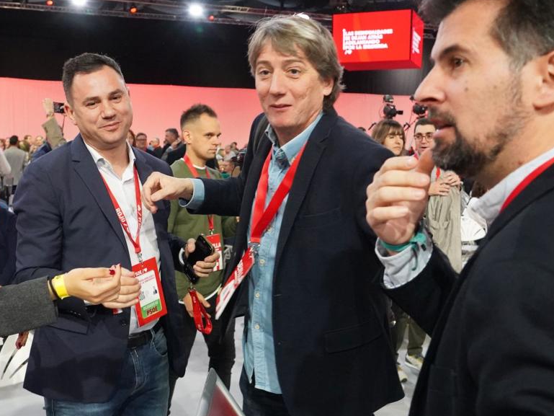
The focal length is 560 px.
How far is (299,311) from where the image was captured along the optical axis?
1.47 m

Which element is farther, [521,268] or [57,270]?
[57,270]

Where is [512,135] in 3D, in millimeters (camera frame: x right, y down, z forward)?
(336, -104, 826)

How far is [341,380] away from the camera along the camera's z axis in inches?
57.3

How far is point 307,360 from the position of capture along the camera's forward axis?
1.46 metres

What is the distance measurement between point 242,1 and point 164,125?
13.5ft

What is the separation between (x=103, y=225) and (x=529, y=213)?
1305mm

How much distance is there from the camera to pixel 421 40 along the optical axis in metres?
11.0

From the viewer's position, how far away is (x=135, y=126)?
1491 centimetres

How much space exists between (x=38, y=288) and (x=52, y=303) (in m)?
0.05

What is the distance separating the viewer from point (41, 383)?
162cm

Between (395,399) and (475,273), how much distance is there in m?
0.90

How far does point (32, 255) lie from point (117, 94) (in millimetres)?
594

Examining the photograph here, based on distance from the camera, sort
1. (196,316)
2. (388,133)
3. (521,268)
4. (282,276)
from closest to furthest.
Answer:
(521,268) < (282,276) < (196,316) < (388,133)

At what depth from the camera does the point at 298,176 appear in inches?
58.1

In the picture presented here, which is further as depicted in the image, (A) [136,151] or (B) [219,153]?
(B) [219,153]

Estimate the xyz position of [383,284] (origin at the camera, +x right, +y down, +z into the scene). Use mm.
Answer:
(208, 150, 1123)

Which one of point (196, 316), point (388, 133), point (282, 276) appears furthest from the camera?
point (388, 133)

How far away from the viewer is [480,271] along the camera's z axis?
71 centimetres

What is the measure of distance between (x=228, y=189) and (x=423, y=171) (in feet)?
3.57

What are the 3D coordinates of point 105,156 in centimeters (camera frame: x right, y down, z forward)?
(-58, -17, 185)

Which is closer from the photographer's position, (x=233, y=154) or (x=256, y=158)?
(x=256, y=158)

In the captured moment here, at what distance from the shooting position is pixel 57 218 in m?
1.67
